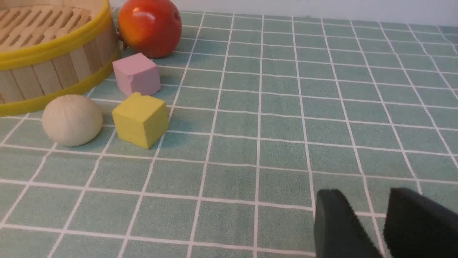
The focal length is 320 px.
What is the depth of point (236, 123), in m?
0.344
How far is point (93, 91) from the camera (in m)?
0.373
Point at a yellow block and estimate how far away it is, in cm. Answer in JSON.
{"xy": [140, 115], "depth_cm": 29.2}
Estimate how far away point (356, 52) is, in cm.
46.6
